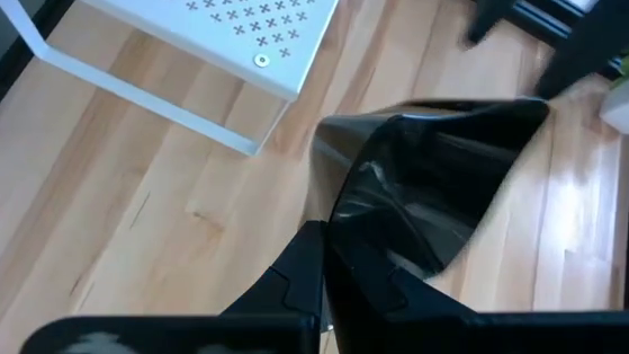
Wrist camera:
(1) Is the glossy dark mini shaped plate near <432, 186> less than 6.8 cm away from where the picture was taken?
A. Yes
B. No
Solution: B
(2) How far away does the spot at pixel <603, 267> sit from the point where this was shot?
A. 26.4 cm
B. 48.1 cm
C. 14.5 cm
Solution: B
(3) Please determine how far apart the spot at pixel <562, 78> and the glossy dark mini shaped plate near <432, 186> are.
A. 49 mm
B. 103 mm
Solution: A
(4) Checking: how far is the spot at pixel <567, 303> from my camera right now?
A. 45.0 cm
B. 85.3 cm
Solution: A
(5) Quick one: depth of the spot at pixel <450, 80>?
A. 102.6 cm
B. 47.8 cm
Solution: B
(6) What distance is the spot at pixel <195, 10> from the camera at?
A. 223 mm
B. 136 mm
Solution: A
